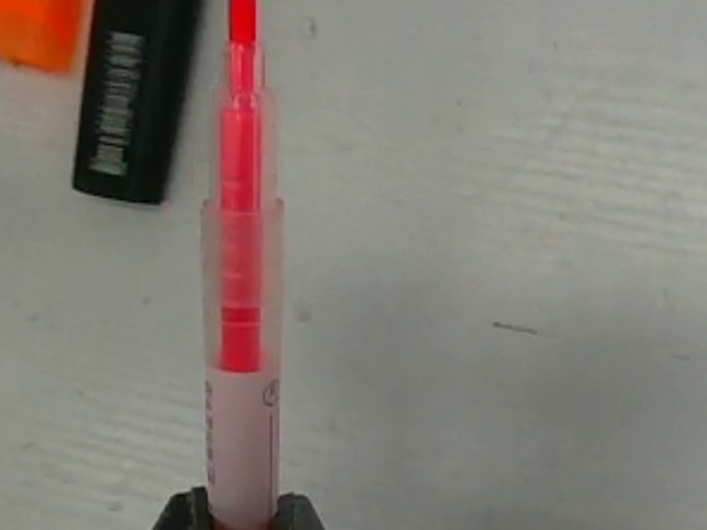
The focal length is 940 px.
Of the point at (619,466) and the point at (91,323), the lower depth value goes to the point at (619,466).
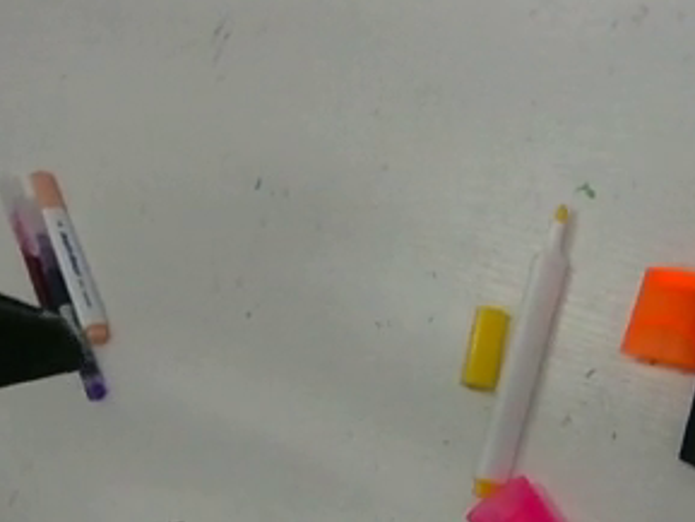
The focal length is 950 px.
Of the point at (691,436) and the point at (369,263), the lower depth value goes to the point at (691,436).
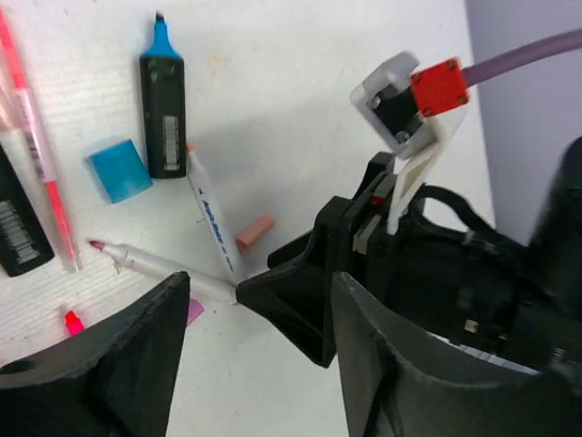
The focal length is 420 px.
Of the point at (280,353) and the point at (294,313), the lower depth value goes to the point at (294,313).
